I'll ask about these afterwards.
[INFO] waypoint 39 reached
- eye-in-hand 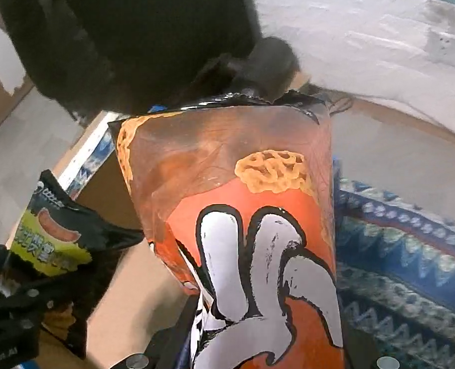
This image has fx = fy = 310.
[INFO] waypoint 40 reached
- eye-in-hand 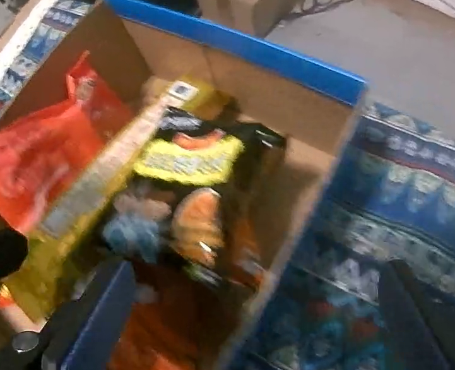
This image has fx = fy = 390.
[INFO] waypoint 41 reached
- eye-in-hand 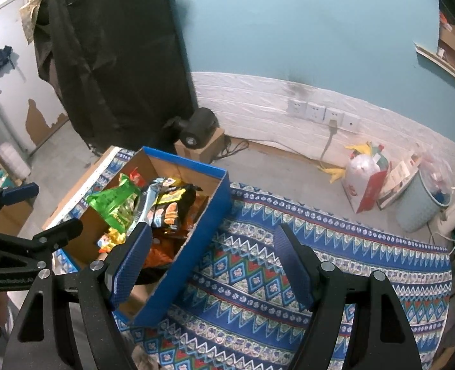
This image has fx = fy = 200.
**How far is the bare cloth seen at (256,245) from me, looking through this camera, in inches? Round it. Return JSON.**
{"estimate_in": 14}

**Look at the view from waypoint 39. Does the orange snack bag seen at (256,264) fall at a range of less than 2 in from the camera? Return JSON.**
{"estimate": false}

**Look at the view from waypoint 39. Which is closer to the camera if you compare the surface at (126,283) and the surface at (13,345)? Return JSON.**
{"estimate": "surface at (13,345)"}

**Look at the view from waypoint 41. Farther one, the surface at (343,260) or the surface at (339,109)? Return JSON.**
{"estimate": "surface at (339,109)"}

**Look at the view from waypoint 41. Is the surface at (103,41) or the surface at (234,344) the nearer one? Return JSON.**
{"estimate": "surface at (234,344)"}

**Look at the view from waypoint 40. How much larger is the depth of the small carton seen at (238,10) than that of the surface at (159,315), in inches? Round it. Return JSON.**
{"estimate_in": 22}

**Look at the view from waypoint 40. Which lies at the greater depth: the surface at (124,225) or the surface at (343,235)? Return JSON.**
{"estimate": "surface at (343,235)"}

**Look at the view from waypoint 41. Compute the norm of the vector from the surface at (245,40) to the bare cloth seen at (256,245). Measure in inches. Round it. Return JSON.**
{"estimate_in": 30}

